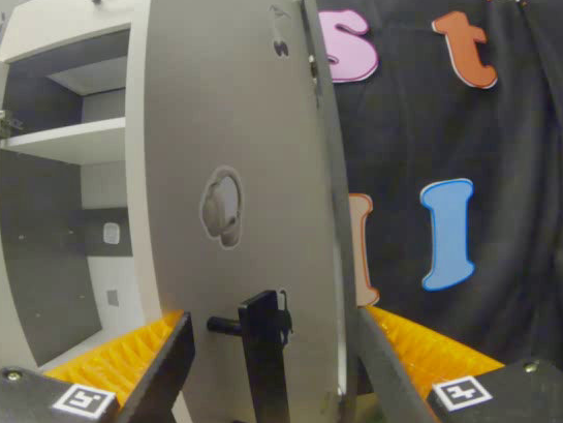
the surface at [58, 282] depth from viewpoint: 51.1 cm
the surface at [121, 13] depth from viewpoint: 34.6 cm
the surface at [50, 272] depth from viewpoint: 49.1 cm
the surface at [43, 60] depth from viewpoint: 37.3 cm
the surface at [105, 67] depth from viewpoint: 47.0 cm
the surface at [118, 327] depth from viewpoint: 65.3 cm
distance camera to the surface at [394, 43]: 70.7 cm
distance from the surface at [43, 60] to the surface at [118, 327]: 63.3 cm
